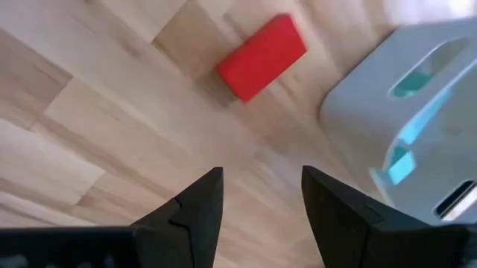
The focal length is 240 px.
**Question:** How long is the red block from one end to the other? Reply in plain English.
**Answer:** I make the red block about 2.4 inches.

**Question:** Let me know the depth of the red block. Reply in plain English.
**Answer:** It's about 6.4 inches away.

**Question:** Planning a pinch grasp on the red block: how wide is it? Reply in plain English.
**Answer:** Just about 1.3 inches.

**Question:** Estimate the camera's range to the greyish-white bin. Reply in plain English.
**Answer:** The depth is 6.9 inches.

